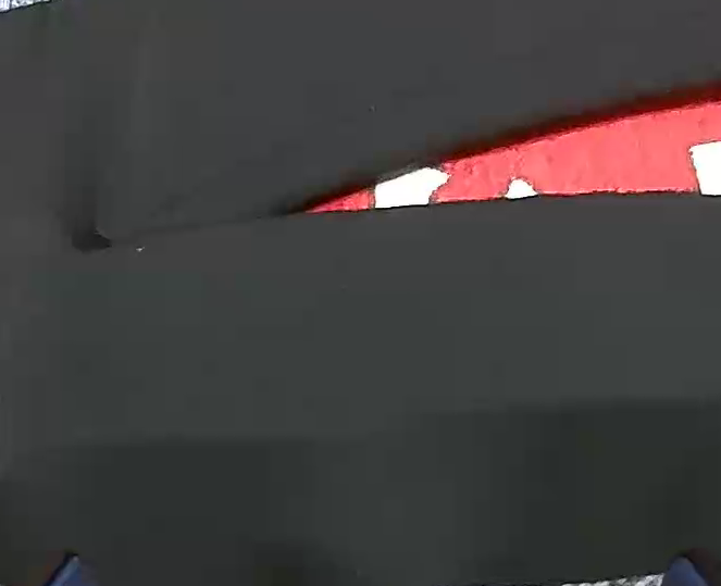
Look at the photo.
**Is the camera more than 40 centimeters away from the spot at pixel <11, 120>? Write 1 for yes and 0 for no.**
0

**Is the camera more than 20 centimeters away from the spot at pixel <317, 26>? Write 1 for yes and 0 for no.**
1

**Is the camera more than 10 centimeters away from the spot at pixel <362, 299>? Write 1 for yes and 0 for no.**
1

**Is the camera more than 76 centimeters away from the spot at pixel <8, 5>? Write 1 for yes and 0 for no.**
0

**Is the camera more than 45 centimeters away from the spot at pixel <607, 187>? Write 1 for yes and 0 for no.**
0

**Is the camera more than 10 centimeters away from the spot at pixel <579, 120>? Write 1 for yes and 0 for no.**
1

